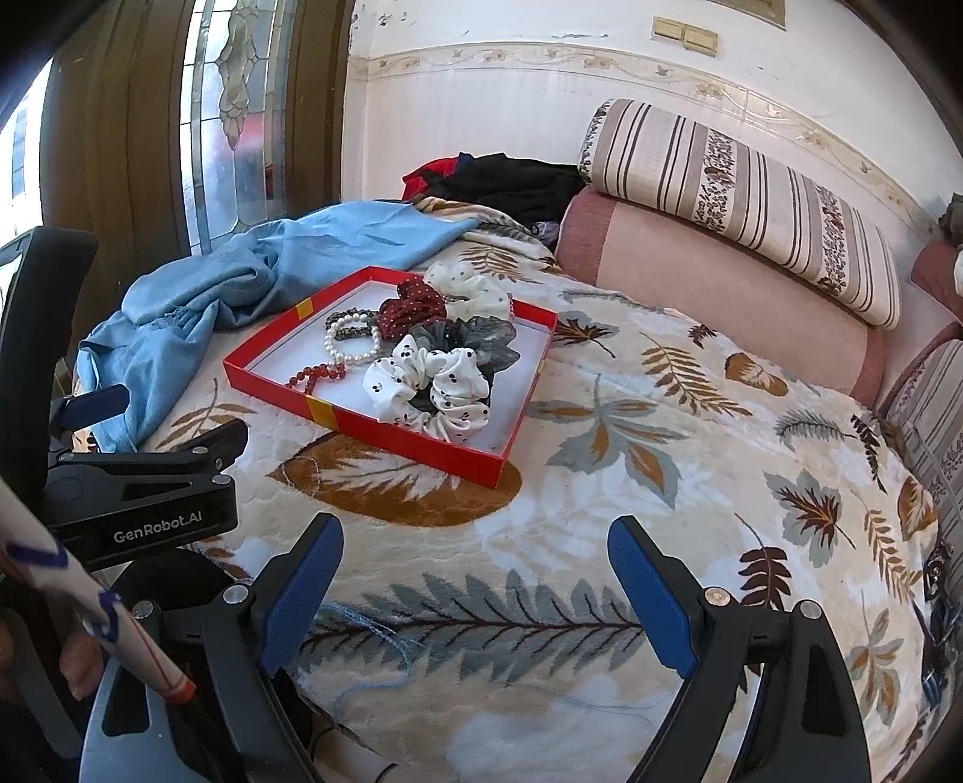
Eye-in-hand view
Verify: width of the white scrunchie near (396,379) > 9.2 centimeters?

no

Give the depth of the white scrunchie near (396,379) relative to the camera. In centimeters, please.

about 24.7 centimeters

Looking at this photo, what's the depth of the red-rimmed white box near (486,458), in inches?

about 9.3 inches

